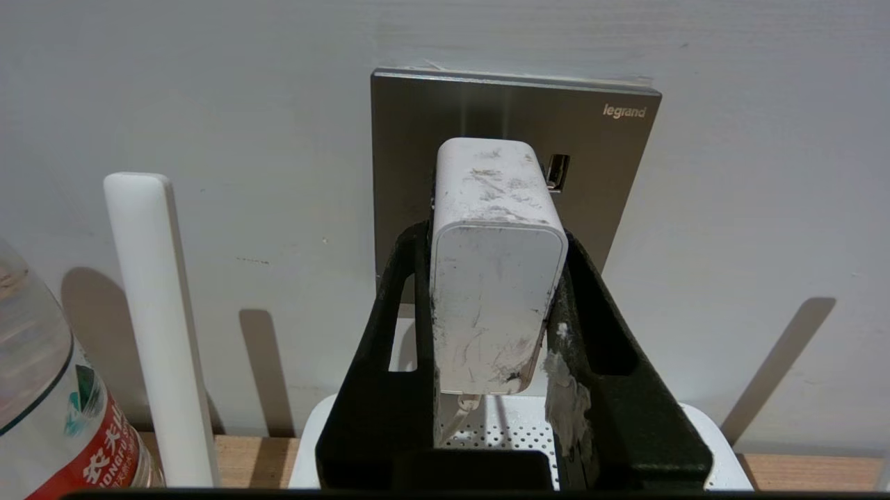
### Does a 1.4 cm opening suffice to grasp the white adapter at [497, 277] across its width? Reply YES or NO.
NO

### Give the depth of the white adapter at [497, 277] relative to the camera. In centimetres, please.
10.2 cm

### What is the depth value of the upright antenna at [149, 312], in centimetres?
11.8 cm

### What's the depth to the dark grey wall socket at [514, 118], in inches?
5.8 in

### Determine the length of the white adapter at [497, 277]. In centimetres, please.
7.1 cm

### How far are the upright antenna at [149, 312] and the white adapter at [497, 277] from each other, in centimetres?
9.1 cm

